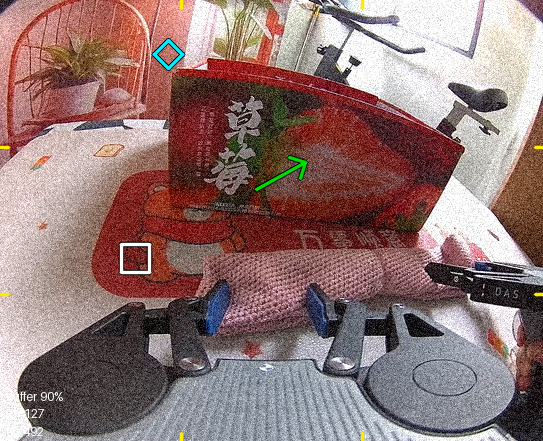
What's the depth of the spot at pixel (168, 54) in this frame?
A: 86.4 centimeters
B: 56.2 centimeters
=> B: 56.2 centimeters
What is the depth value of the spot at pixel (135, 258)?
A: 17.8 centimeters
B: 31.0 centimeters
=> A: 17.8 centimeters
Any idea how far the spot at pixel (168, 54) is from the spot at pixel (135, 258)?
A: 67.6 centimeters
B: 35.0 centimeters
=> A: 67.6 centimeters
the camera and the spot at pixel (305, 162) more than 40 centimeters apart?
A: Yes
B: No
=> B: No
